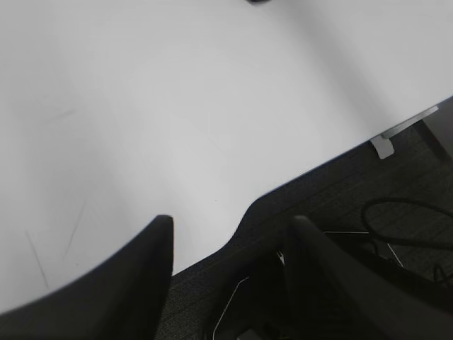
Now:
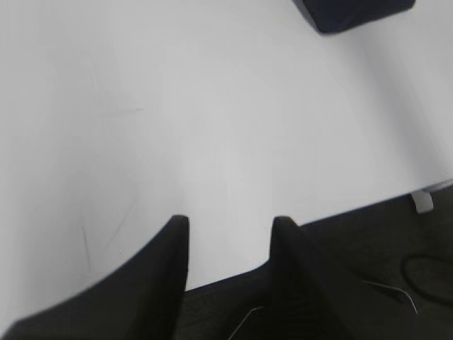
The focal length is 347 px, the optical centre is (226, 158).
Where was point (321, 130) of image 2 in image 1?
[268, 100]
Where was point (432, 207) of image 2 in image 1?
[393, 152]
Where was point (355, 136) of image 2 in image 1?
[302, 100]
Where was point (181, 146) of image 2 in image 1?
[128, 142]
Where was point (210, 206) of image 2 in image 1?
[169, 198]
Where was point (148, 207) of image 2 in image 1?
[104, 212]
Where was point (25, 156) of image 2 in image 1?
out of view
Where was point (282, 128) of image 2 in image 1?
[229, 104]
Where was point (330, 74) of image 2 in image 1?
[268, 40]
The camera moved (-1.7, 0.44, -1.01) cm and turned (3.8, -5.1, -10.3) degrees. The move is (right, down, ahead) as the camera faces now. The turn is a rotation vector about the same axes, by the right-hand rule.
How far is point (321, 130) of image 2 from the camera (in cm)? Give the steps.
Same point in image 1: (268, 100)
Lens distortion: small
With the camera's turn undone = (268, 100) rotated by (-3.8, 5.1, 10.3) degrees = (307, 134)
Shift in x = 307 - 321 = -14 px
Pixels from centre = 307 - 226 = 81 px
Depth = (focal length * move right - pixels from centre * move ahead) / shift = (347 * (-1.7) - 81 * (-1.01)) / (-14) = (-589.9 - (-81.81)) / (-14) = -508.09 / (-14) = 36.3 cm
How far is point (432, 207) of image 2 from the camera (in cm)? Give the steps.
Same point in image 1: (393, 152)
Lens distortion: small
With the camera's turn undone = (393, 152) rotated by (-3.8, 5.1, 10.3) degrees = (430, 210)
Shift in y = 210 - 207 = 3 px, too small to triangulate
Depth by eye ≈ 110.5 cm
